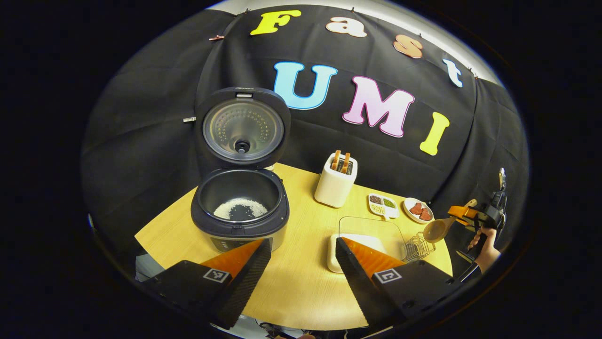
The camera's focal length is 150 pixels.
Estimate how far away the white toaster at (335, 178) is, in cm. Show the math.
Real span ≈ 11.9 cm
Edges: (321, 173), (352, 184)
Span in the image = √((352 - 321)² + (184 - 173)²) = 33 px
Depth = focal length × real span / span in the image = 150 × 11.9 / 33 = 54.1 cm
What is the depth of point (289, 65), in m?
0.594
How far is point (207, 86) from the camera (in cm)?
66.0
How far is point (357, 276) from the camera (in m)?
0.077
